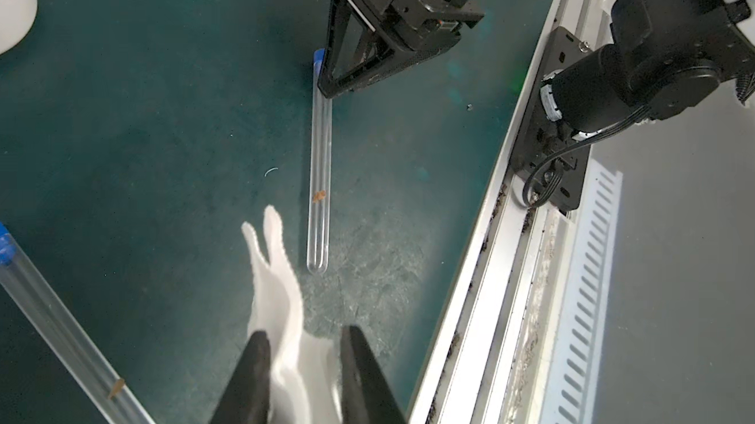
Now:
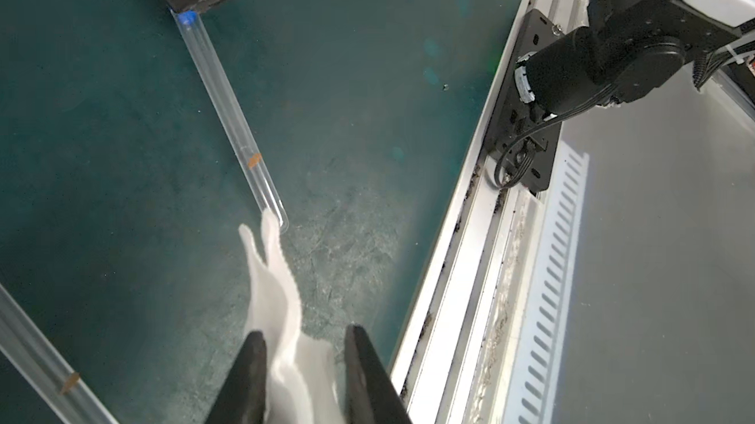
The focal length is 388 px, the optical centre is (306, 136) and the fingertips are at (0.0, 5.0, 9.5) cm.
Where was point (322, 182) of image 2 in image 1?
[348, 202]
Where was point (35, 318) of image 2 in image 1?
[86, 327]
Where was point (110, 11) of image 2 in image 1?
[153, 45]
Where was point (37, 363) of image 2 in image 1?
[88, 370]
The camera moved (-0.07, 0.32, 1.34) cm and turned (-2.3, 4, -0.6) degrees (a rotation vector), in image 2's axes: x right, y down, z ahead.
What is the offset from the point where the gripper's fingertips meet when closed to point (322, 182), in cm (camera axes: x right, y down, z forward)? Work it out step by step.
Same point in image 1: (348, 202)
Lens distortion: small
Without the rotation = (348, 202) rotated by (2.3, -4, 0.6) degrees = (320, 186)
Parallax in y = 186 - 182 = 4 px, too small to triangulate
Depth ≈ 27.2 cm
Right of the camera ≈ 1.1 cm
Down from the camera ≈ 3.0 cm
From the fingertips = (right, down, depth) - fingertips = (1.1, 3.0, 27.2) - (0.0, 5.0, 9.5) = (1.1, -2.0, 17.7) cm
Between the fingers? no
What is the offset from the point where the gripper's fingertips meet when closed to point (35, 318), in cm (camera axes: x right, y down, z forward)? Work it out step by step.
Same point in image 1: (86, 327)
Lens distortion: small
Without the rotation = (86, 327) rotated by (2.3, -4, 0.6) degrees = (51, 313)
Parallax in x = 51 - 35 = 16 px
Pixels from centre = 51 - 306 = -255 px
Depth = (focal length × move right - pixels from centre × move ahead) / parallax = (388 × (-0.07) - (-255) × 1.34) / 16 = (-27.16 - (-341.7)) / 16 = 314.54 / 16 = 19.7 cm
Right of the camera ≈ -13.8 cm
Down from the camera ≈ 8.7 cm
From the fingertips = (right, down, depth) - fingertips = (-13.8, 8.7, 19.7) - (0.0, 5.0, 9.5) = (-13.8, 3.7, 10.2) cm
Between the fingers? no
